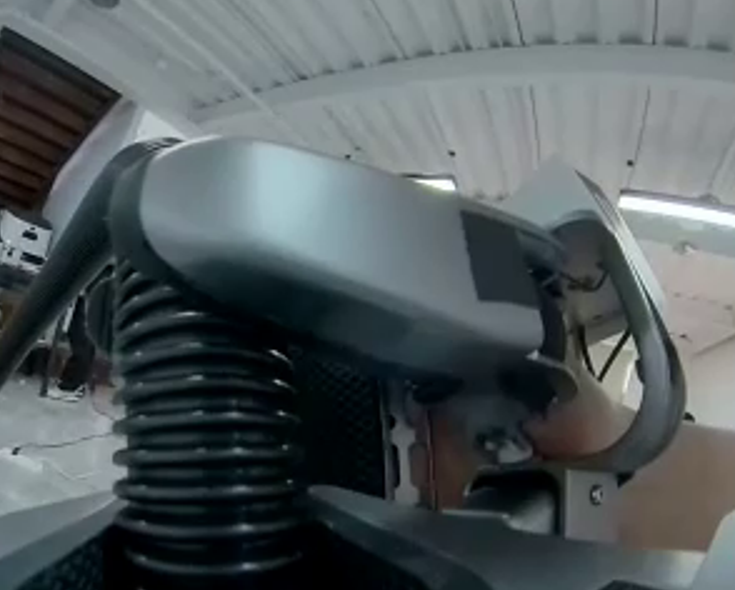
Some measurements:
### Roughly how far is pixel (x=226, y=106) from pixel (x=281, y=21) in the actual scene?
1.22 m

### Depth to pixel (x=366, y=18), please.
2.07 m

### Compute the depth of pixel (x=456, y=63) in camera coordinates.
2.23 m

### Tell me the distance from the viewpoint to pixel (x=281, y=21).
2.14 m

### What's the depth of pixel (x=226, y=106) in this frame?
3.10 m

